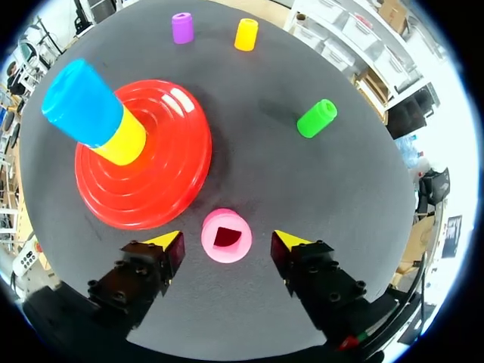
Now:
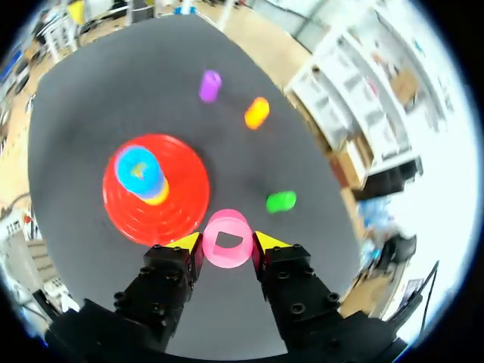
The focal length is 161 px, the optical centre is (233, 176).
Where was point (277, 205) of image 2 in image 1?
[314, 122]
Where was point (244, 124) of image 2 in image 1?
[235, 49]
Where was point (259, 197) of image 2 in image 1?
[284, 123]
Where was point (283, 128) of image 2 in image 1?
[286, 49]
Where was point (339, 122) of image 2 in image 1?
[343, 61]
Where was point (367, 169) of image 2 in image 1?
[385, 104]
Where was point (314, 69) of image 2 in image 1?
[299, 18]
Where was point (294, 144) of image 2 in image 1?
[305, 61]
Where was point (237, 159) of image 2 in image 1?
[239, 84]
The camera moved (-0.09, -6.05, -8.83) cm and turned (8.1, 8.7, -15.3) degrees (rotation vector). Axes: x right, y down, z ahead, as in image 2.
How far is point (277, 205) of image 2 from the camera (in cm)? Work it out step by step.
In image 1: (314, 122)
Lens distortion: too large to triangulate
Depth by eye ~ 26.1 cm
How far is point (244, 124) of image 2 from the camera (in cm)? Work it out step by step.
In image 1: (235, 49)
Lens distortion: too large to triangulate
Depth by eye ~ 31.0 cm
